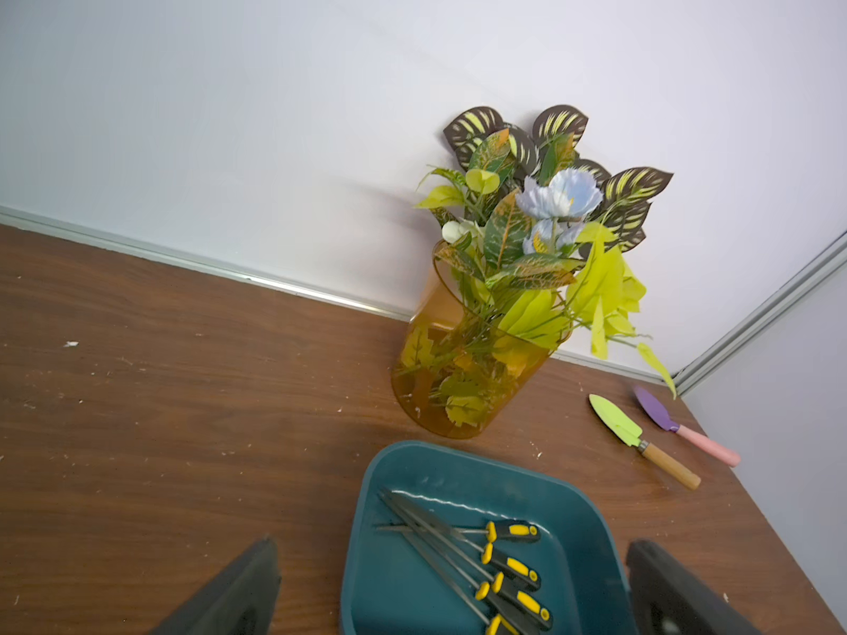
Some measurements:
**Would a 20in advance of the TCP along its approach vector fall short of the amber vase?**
Nope

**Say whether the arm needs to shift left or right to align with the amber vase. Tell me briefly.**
Relative to the end effector, the amber vase falls on the right.

